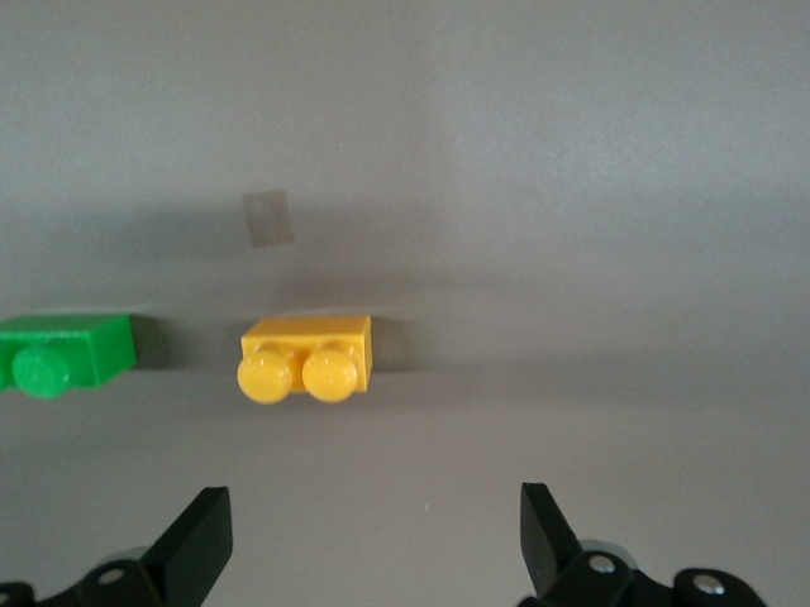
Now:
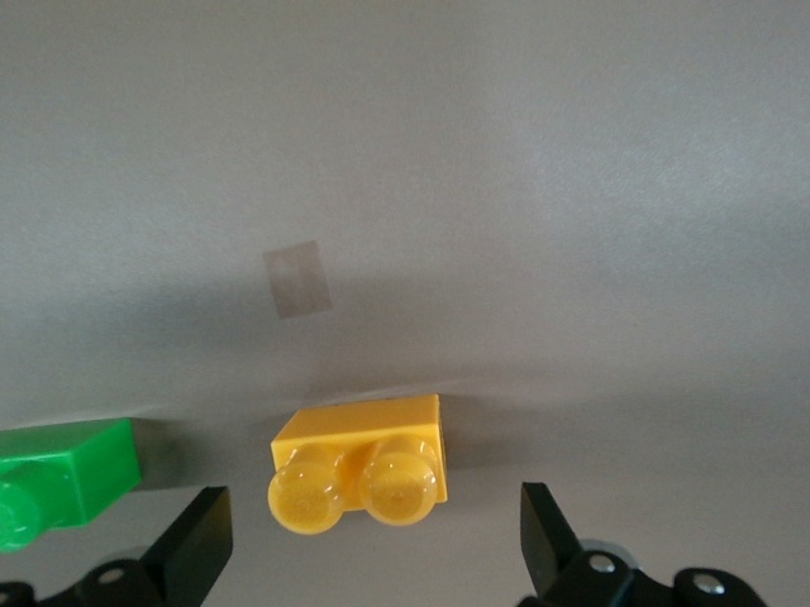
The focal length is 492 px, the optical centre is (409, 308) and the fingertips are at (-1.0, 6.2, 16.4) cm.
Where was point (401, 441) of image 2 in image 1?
[336, 345]
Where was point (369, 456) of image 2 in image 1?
[312, 353]
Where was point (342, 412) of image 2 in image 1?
[296, 322]
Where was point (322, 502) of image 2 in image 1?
[275, 382]
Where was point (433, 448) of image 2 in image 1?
[359, 352]
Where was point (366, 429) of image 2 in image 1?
[312, 334]
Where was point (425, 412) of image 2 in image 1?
[358, 327]
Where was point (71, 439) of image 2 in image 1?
[88, 324]
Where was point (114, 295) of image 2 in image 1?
[119, 215]
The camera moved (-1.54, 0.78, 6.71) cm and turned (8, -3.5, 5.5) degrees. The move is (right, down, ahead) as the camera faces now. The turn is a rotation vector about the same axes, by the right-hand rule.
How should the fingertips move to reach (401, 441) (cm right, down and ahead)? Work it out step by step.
Same point in image 1: (336, 345)
Lens distortion: small
Without the rotation = (336, 345) rotated by (-8, 3.5, -5.5) degrees = (373, 420)
Parallax in x = 373 - 401 = -28 px
Pixels from centre = 373 - 409 = -36 px
Depth = (focal length × move right - pixels from centre × move ahead) / parallax = (492 × (-1.54) - (-36) × 6.71) / (-28) = (-757.68 - (-241.56)) / (-28) = -516.12 / (-28) = 18.4 cm
Right of the camera = (x - centre x) × depth / focal length = (401 - 409) × 18.4 / 492 = -0.3 cm
Down from the camera = (y - centre y) × depth / focal length = (441 - 308) × 18.4 / 492 = 5.0 cm
From the fingertips = (right, down, depth) - fingertips = (-0.3, 5.0, 18.4) - (-1.0, 6.2, 16.4) = (0.7, -1.2, 2.0) cm
If I closed now, would that point be between the fingertips? no
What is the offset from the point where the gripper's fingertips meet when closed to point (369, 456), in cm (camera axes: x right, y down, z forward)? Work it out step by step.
Same point in image 1: (312, 353)
Lens distortion: small
Without the rotation = (312, 353) rotated by (-8, 3.5, -5.5) degrees = (349, 431)
Parallax in y = 431 - 456 = -25 px
Pixels from centre = 431 - 308 = 123 px
Depth = (focal length × move down - pixels from centre × move ahead) / parallax = (492 × 0.78 - 123 × 6.71) / (-25) = (383.76 - 825.33) / (-25) = -441.57 / (-25) = 17.7 cm
Right of the camera = (x - centre x) × depth / focal length = (369 - 409) × 17.7 / 492 = -1.4 cm
Down from the camera = (y - centre y) × depth / focal length = (456 - 308) × 17.7 / 492 = 5.3 cm
From the fingertips = (right, down, depth) - fingertips = (-1.4, 5.3, 17.7) - (-1.0, 6.2, 16.4) = (-0.4, -0.9, 1.3) cm
If I closed now, would that point be between the fingertips? maybe
